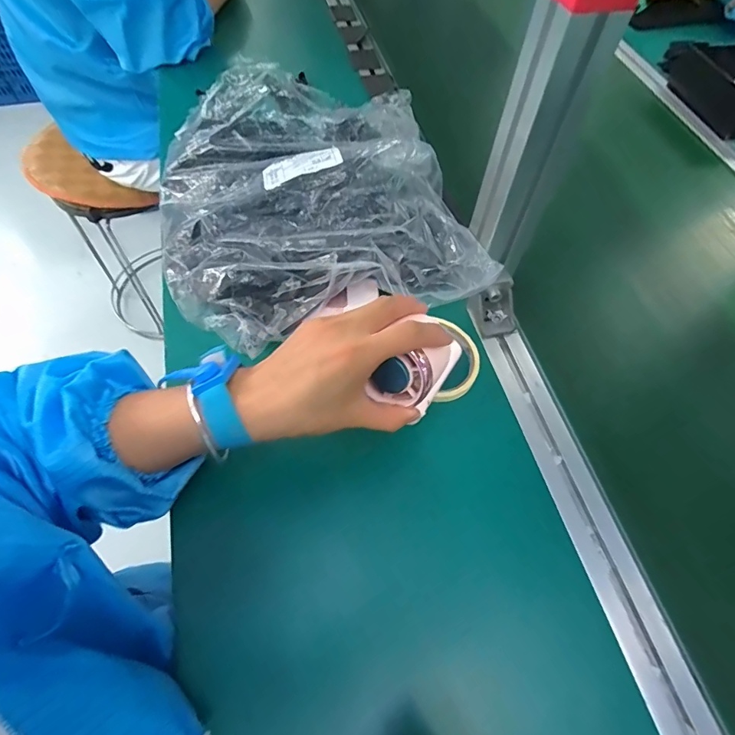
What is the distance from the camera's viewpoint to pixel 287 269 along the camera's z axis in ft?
1.285

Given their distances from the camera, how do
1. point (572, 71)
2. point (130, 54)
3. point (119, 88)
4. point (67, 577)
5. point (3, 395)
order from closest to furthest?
point (67, 577) < point (572, 71) < point (3, 395) < point (130, 54) < point (119, 88)

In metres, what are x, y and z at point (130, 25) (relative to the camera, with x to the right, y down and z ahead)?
(-0.334, -0.483, 0.635)

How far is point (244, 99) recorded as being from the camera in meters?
0.505

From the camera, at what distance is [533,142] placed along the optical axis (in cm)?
30.7

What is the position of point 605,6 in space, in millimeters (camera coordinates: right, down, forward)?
(130, -196, 239)

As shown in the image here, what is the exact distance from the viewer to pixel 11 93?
185.5cm

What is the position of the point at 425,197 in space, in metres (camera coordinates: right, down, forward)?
(0.058, -0.168, 0.436)

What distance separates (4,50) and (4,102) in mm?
224

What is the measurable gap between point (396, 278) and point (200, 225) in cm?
20.4

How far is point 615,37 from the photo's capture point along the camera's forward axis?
25.6cm

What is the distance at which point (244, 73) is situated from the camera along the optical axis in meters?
0.500

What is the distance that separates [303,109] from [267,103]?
0.040 metres

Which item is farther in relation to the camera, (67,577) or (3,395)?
(3,395)

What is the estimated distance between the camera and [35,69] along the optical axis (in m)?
0.733

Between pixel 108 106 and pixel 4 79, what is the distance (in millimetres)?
1593

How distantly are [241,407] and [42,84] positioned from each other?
0.830 m

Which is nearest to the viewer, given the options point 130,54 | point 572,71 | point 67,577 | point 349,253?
point 67,577

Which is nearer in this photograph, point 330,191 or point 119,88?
point 330,191

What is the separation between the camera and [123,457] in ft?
0.959

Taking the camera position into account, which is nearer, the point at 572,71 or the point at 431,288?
the point at 572,71

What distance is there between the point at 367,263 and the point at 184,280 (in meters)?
0.178

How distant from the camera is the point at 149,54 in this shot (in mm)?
667
